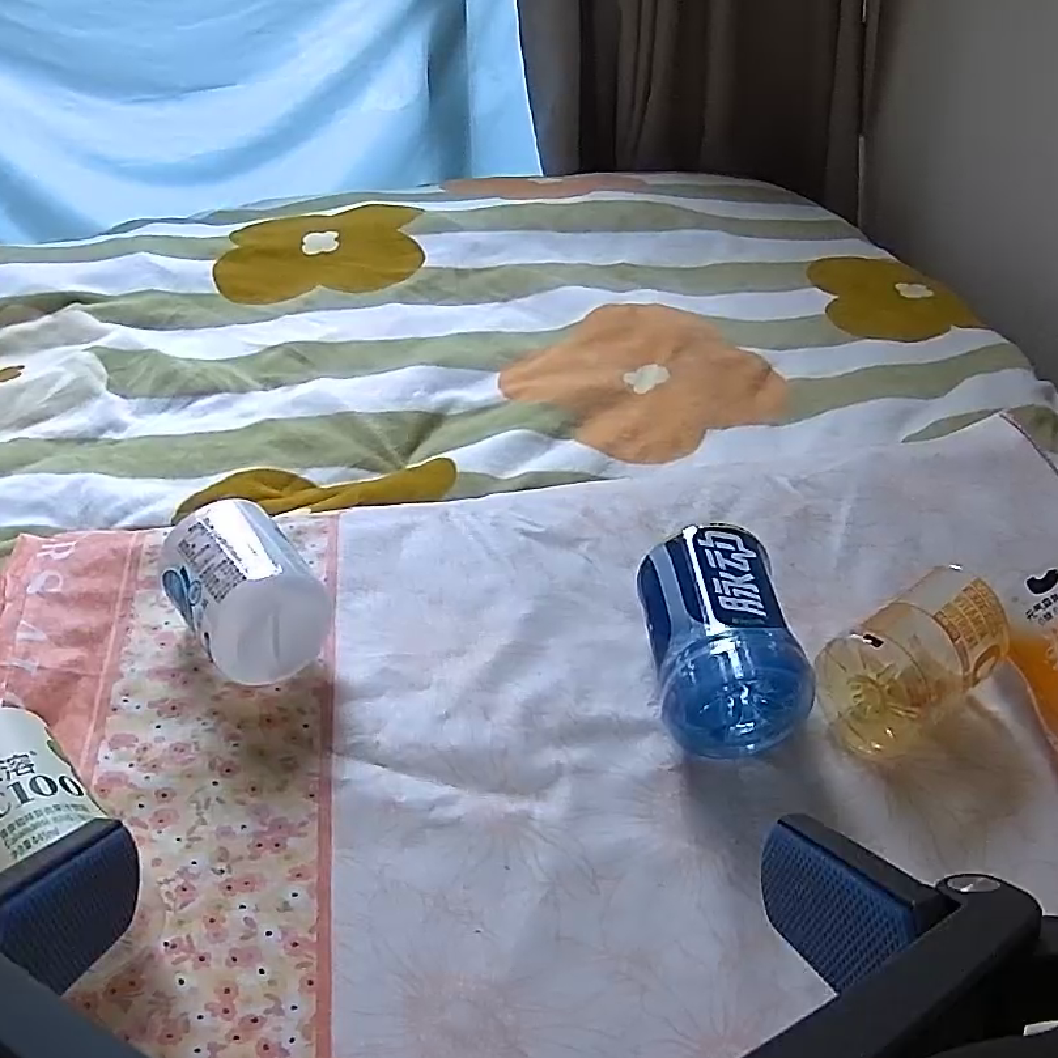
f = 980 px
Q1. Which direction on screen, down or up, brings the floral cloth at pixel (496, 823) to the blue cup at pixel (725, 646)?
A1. up

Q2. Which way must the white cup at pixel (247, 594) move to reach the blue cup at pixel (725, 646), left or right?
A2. right

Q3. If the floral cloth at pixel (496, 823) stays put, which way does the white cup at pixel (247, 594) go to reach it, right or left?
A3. right

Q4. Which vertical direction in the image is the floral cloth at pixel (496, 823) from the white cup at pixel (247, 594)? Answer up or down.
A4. down

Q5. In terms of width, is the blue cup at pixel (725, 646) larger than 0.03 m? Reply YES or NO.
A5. YES

